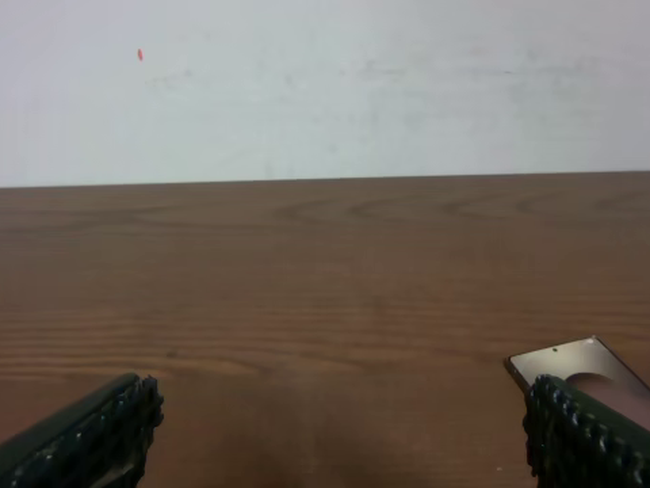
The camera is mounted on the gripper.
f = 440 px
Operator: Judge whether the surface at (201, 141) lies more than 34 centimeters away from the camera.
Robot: Yes.
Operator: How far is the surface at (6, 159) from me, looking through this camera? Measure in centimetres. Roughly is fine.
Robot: 61
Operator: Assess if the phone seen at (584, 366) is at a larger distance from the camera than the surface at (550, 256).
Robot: No.
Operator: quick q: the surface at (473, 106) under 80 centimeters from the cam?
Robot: Yes.
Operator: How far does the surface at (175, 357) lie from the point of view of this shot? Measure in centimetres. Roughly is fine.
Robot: 34
